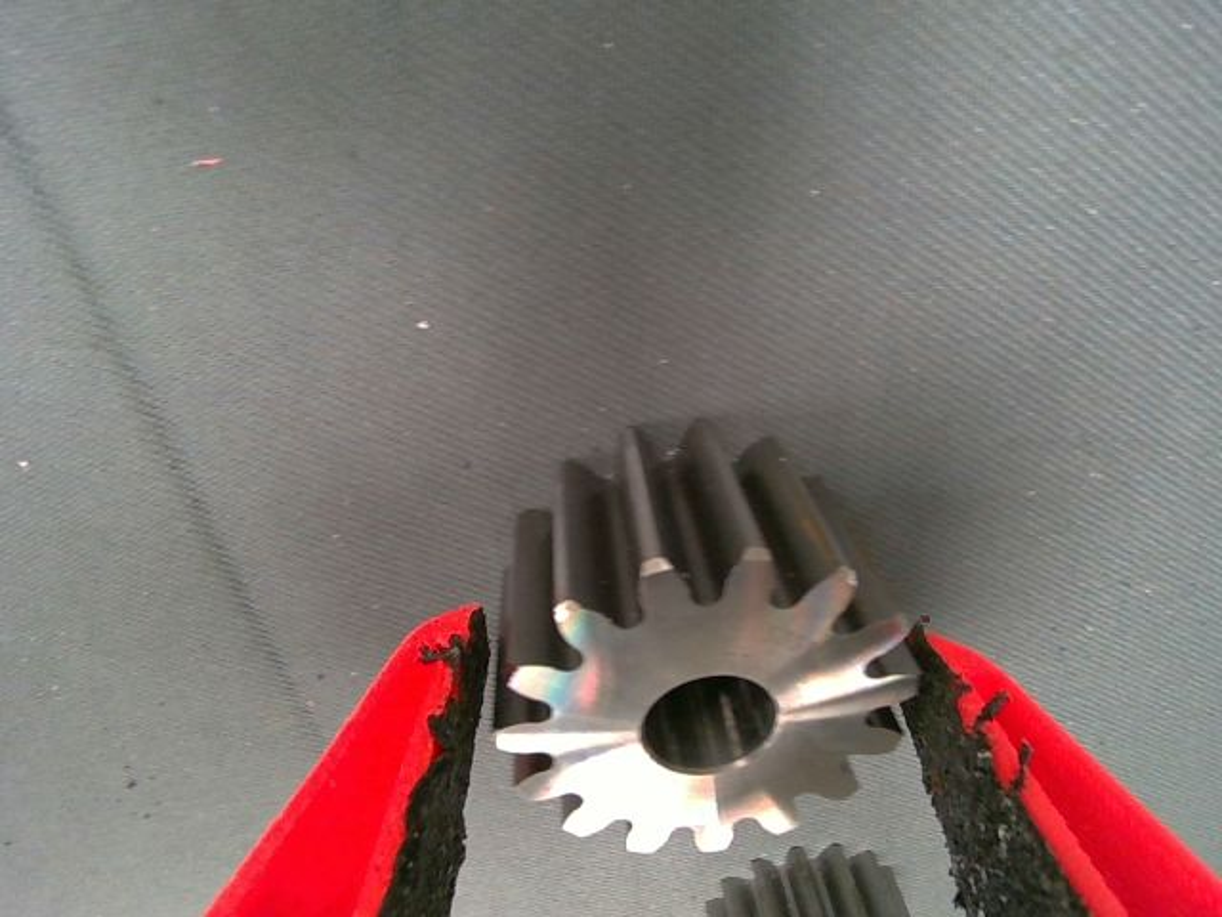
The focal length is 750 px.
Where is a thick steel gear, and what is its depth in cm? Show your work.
Pixel: (718, 707)
Edges: (646, 850), (782, 458)
Apparent span = √((782 − 646)² + (850 − 458)²) = 415 px
True span ≈ 5.1 cm
Depth = focal length × true span ÷ apparent span = 750 × 5.1 ÷ 415 = 9.2 cm
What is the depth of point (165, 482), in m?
0.098
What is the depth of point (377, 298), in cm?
8.7
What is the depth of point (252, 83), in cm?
7.4
